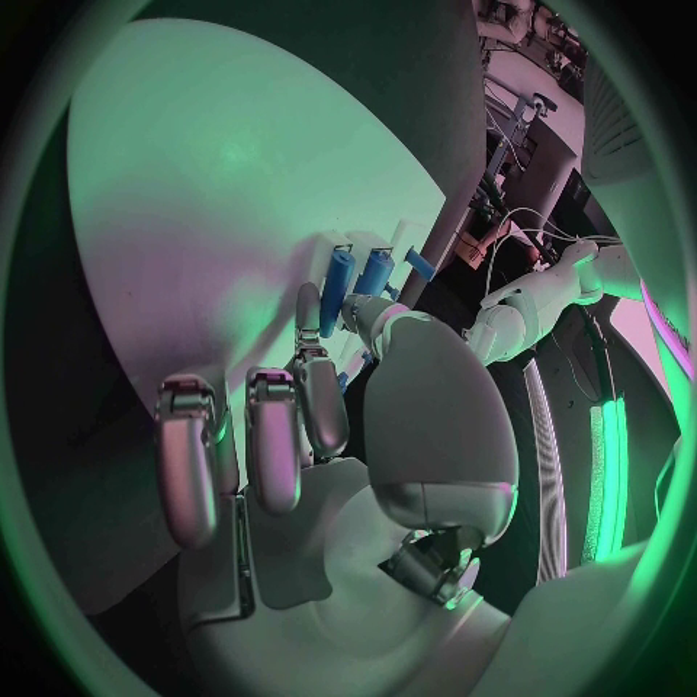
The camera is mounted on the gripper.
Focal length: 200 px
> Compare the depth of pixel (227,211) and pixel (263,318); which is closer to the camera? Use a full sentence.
Between pixel (227,211) and pixel (263,318), the one closer to the camera is pixel (227,211).
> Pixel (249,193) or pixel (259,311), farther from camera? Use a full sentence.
Between pixel (249,193) and pixel (259,311), the object deeper in the scene is pixel (259,311).
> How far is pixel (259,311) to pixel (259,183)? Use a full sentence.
The segment joining pixel (259,311) and pixel (259,183) has a length of 59 mm.
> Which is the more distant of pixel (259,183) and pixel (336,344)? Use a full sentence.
In this photo, of pixel (259,183) and pixel (336,344), the more distant one is pixel (336,344).
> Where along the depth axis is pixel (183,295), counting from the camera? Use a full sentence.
By my estimate, pixel (183,295) is 65 mm from the camera.
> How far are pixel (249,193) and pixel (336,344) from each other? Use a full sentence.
Pixel (249,193) and pixel (336,344) are 189 mm apart.
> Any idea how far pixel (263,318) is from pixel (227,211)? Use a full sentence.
Between pixel (263,318) and pixel (227,211), the distance is 61 mm.
